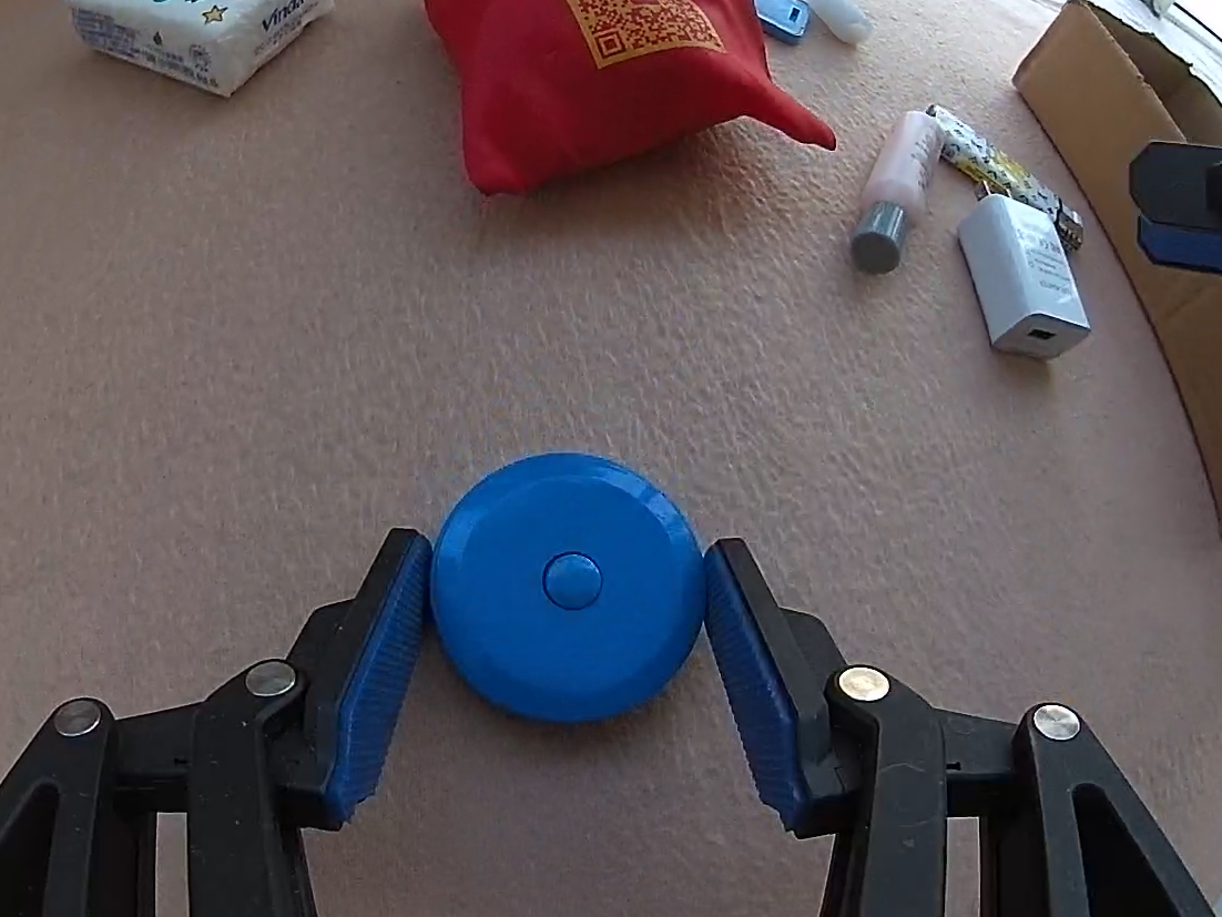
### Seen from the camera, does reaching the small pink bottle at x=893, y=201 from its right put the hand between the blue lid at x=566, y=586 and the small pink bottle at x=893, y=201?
no

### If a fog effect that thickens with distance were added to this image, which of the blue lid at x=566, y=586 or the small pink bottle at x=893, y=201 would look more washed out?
the small pink bottle

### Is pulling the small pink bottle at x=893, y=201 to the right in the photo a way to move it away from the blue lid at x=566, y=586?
yes

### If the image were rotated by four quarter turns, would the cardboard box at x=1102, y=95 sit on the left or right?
right

